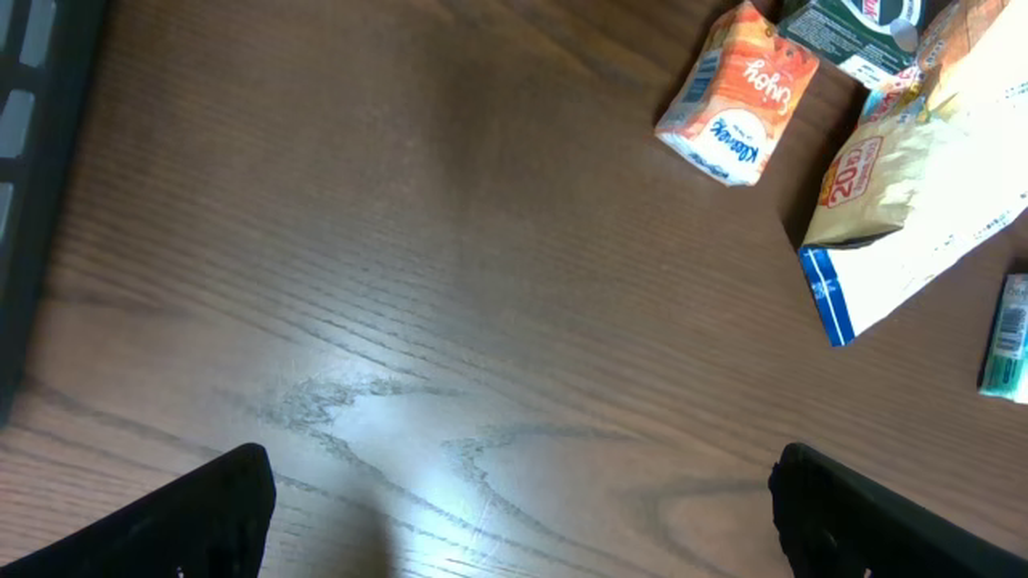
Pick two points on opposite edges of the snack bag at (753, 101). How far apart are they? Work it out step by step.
True size ≈ 5.2 cm
Endpoints: (694, 69), (787, 120)
Size in pixels = √((787 - 694)² + (120 - 69)²) = 106 px
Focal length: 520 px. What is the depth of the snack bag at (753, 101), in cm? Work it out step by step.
Depth = focal length · true size / size in pixels = 520 · 5.2 / 106 = 25.5 cm
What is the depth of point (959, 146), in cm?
25.0
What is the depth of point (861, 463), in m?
0.329
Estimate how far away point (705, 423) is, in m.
0.309
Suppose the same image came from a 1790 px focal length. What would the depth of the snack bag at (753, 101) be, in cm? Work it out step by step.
Depth = focal length · true size / size in pixels = 1790 · 5.2 / 106 = 87.8 cm
